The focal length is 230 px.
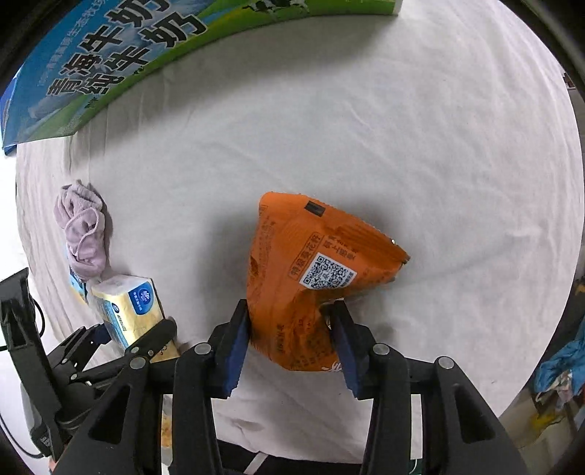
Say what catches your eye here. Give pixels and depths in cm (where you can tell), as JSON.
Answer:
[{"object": "orange snack bag", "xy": [314, 256], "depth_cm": 8.6}, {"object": "white cloth", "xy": [402, 128], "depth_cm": 8.8}, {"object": "large blue-and-green milk carton box", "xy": [91, 55]}]

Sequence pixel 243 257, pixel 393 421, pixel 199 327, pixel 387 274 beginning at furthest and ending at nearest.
1. pixel 199 327
2. pixel 243 257
3. pixel 387 274
4. pixel 393 421

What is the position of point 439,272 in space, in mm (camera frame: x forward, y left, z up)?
(101, -79, -14)

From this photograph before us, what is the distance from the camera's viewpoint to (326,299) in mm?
96

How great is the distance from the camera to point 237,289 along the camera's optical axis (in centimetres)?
13.6

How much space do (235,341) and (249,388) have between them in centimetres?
11.6

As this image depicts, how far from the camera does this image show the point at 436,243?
0.321ft

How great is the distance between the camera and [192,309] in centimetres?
15.0

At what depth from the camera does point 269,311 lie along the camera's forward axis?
0.10 meters

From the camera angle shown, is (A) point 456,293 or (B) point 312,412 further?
(B) point 312,412

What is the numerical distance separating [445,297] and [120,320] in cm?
22.5

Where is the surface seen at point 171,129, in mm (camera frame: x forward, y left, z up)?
(118, 77, 75)

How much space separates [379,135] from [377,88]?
26 millimetres

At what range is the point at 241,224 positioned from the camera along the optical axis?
123 millimetres

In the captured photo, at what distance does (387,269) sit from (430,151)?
62mm

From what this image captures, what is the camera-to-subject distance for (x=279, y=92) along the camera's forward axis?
3.83 inches

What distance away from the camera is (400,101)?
84 millimetres

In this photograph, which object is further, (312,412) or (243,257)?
(312,412)
